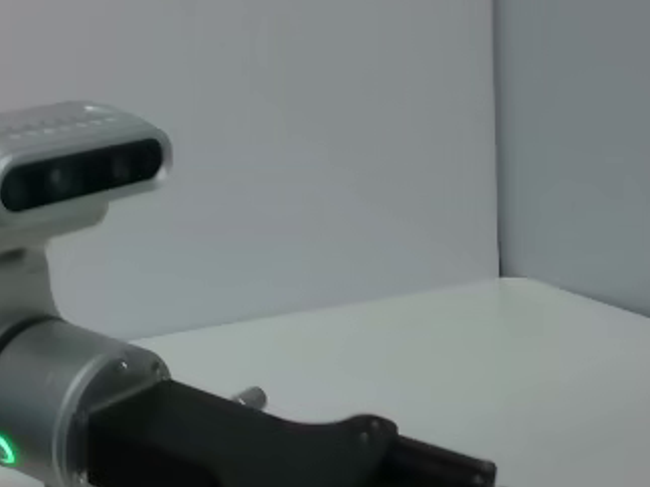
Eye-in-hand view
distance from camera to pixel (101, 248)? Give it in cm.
Pixel (101, 248) sits about 87.7 cm away.
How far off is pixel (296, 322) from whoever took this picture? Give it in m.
Around 0.921 m.
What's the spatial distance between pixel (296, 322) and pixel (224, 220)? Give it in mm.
About 95 mm.
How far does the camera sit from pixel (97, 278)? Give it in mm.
881 mm, roughly.
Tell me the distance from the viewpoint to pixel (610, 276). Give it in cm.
Estimated at 91.6 cm.
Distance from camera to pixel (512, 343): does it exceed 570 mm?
Yes
